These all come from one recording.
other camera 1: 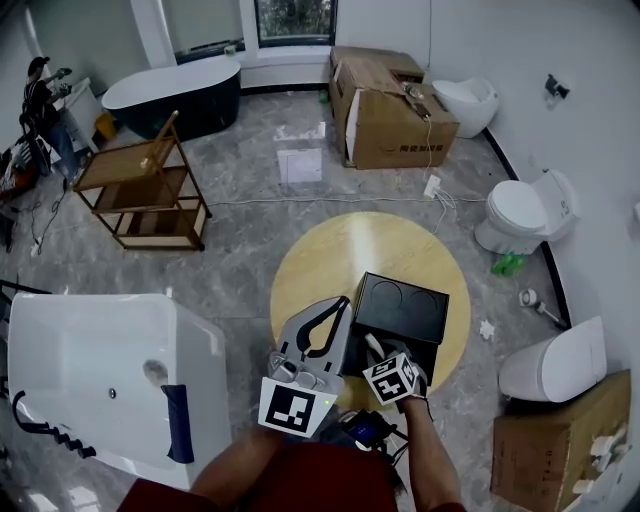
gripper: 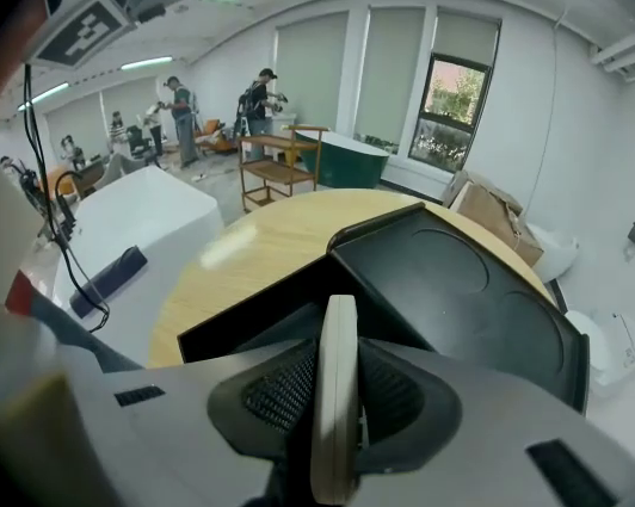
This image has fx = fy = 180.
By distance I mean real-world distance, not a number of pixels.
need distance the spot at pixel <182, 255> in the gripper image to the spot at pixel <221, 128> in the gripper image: roughly 450 cm
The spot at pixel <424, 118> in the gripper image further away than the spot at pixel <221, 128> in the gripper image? no
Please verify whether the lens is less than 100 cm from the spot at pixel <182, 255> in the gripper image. yes
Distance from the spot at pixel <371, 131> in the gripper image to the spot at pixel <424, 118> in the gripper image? roughly 87 cm
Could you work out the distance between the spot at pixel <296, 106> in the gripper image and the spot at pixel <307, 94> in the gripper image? roughly 36 cm
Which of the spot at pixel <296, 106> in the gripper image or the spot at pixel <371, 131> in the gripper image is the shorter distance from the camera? the spot at pixel <371, 131> in the gripper image
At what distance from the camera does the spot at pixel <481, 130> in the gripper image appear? roughly 149 cm
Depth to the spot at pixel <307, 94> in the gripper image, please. roughly 269 cm
